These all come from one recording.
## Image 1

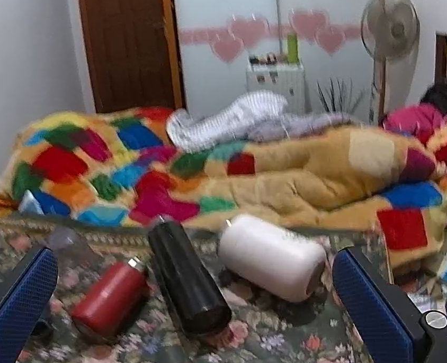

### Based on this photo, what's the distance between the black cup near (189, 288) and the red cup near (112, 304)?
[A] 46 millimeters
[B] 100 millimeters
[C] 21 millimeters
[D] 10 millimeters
[B]

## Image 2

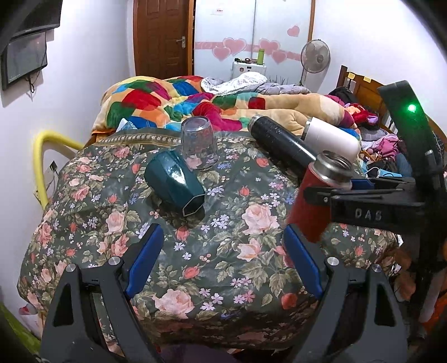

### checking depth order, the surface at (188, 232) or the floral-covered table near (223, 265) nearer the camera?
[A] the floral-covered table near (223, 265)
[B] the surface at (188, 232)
[A]

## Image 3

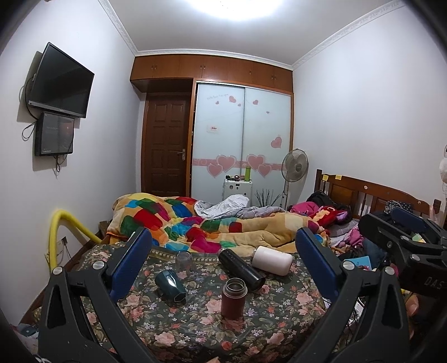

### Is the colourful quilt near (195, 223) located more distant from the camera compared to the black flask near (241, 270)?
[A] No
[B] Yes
[B]

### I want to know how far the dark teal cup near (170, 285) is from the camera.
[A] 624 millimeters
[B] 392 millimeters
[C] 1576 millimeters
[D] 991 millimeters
[B]

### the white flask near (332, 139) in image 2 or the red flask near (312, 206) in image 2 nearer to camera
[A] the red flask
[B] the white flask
[A]

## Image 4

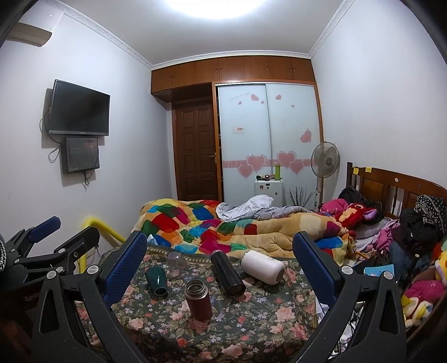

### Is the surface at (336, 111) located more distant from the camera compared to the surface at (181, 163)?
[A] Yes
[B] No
[B]

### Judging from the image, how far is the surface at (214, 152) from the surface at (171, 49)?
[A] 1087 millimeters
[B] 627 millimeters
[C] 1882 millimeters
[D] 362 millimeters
[C]

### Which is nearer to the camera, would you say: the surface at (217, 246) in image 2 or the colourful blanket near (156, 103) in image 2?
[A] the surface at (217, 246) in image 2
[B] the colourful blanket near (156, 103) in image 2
[A]

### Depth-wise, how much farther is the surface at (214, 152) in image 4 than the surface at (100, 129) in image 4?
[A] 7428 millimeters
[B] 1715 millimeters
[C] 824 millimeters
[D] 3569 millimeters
[B]

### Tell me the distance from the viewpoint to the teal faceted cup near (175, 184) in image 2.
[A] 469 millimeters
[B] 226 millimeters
[B]

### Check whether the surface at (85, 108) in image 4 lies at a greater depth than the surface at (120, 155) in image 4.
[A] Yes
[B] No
[B]

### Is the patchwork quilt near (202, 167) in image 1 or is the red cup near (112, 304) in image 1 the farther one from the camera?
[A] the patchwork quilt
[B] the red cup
[A]

